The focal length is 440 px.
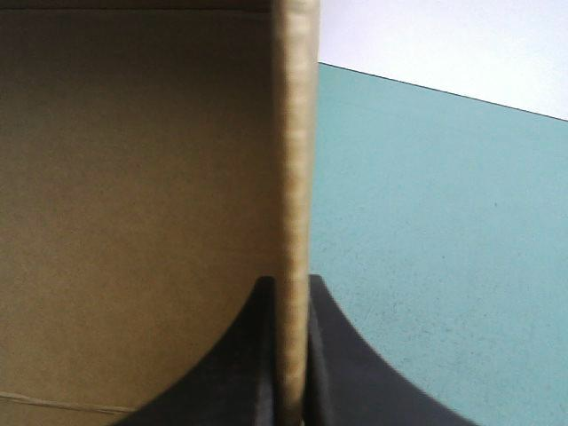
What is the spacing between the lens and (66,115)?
175 millimetres

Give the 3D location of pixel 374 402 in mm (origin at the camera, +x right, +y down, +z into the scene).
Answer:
(13, 31, 65)

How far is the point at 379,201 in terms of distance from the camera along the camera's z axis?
46.6 cm

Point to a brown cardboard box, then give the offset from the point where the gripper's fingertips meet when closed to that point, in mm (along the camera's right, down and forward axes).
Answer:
(133, 177), offset (-61, -38, 53)

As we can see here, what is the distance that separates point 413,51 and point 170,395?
22.14 inches

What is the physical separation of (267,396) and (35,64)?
16.5 cm

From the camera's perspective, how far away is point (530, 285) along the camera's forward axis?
427 mm

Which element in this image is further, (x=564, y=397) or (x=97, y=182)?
(x=564, y=397)

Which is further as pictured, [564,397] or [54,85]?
[564,397]

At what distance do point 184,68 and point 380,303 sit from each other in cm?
31.5

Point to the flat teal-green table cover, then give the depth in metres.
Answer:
[426, 222], 0.456 metres

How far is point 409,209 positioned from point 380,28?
240 mm

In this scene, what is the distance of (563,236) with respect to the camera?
45.4cm

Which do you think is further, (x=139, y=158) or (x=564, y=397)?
(x=564, y=397)

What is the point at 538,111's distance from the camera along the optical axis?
553 millimetres

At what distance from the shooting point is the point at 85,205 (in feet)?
0.588

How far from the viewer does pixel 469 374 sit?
0.385m

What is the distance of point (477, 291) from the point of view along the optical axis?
0.422 metres

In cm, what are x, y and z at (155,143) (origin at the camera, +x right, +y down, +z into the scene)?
(-5.0, -1.9, 17.2)
